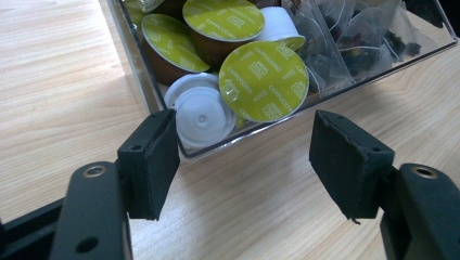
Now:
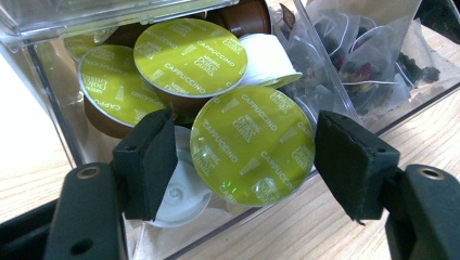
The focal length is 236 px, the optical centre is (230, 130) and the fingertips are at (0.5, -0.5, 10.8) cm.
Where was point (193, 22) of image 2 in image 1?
out of view
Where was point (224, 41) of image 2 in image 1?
[246, 8]
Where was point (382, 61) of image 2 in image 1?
[371, 33]
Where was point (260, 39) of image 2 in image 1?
[273, 10]
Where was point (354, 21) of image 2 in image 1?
[349, 2]
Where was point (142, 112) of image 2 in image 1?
[185, 59]
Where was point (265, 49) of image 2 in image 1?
[277, 17]
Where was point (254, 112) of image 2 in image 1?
[264, 59]
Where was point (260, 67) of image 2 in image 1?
[273, 31]
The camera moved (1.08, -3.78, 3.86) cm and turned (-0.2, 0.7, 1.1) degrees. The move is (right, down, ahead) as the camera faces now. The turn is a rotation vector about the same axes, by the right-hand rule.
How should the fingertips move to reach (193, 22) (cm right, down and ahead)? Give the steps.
Match in image 1: out of view, so can't triangulate
Depth ≈ 12.0 cm
Right of the camera = (x − centre x) × depth / focal length = (193 − 230) × 12.0 / 236 = -1.9 cm
Down from the camera = (y − centre y) × depth / focal length = (22 − 130) × 12.0 / 236 = -5.5 cm
From the fingertips = (right, down, depth) − fingertips = (-1.9, -5.5, 12.0) − (0.5, -0.5, 10.8) = (-2.4, -5.0, 1.2) cm
Would closing now pinch that exact spot? no
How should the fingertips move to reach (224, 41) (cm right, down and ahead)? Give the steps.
Match in image 1: (246, 8)
Lens distortion: small
Without the rotation = (246, 8) rotated by (0.2, -0.7, -1.1) degrees = (241, 7)
Shift in y = 7 − 41 = -34 px
Pixels from centre = 7 − 130 = -123 px
Depth = (focal length × move down − pixels from centre × move ahead) / shift = (236 × (-3.78) − (-123) × 3.86) / (-34) = (-892.08 − (-474.78)) / (-34) = -417.3 / (-34) = 12.3 cm
Right of the camera = (x − centre x) × depth / focal length = (224 − 230) × 12.3 / 236 = -0.3 cm
Down from the camera = (y − centre y) × depth / focal length = (41 − 130) × 12.3 / 236 = -4.6 cm
From the fingertips = (right, down, depth) − fingertips = (-0.3, -4.6, 12.3) − (0.5, -0.5, 10.8) = (-0.8, -4.1, 1.5) cm
Would closing now pinch that exact spot? no
